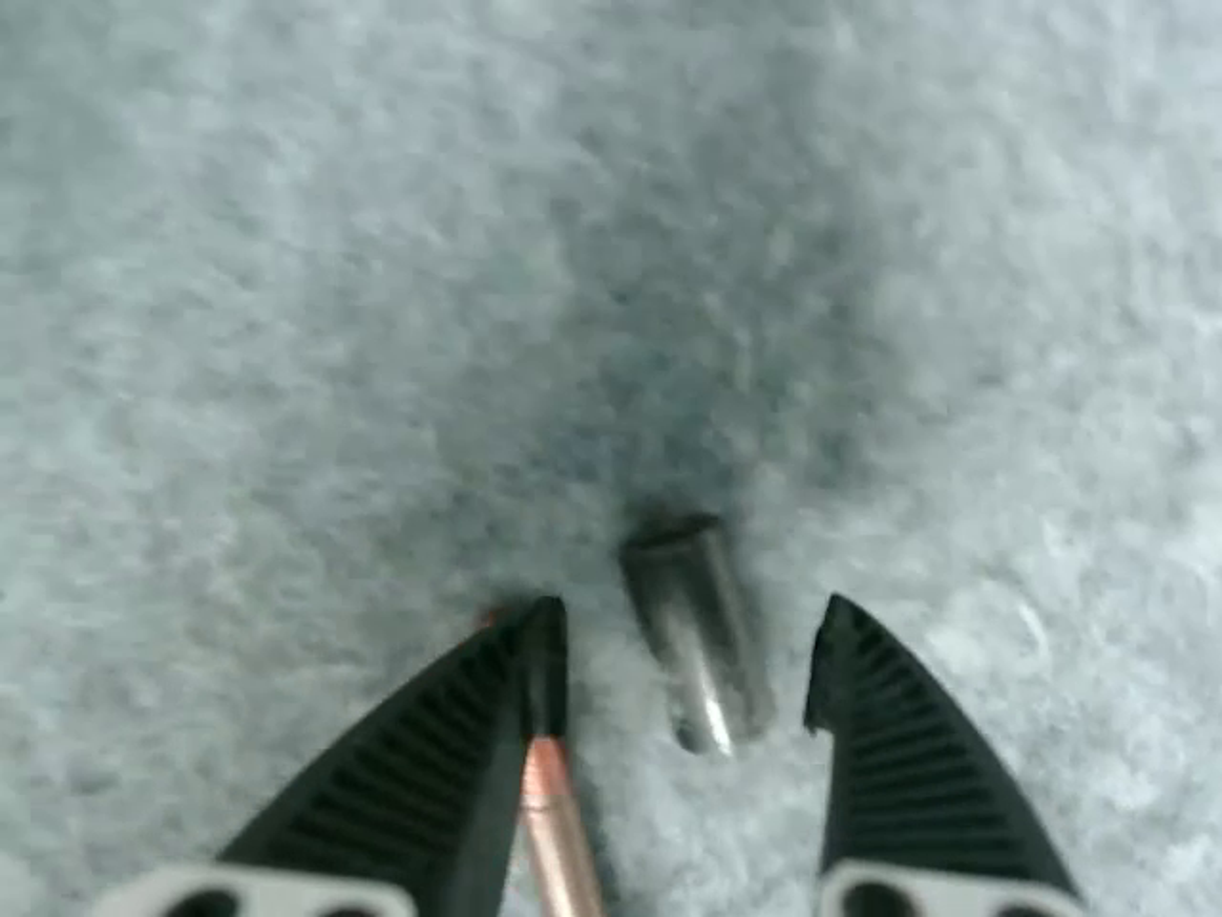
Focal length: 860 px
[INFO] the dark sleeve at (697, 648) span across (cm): 1.8
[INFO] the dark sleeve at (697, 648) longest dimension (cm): 3.7
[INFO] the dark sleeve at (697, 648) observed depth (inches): 5.3
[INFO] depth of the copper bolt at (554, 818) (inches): 5.3
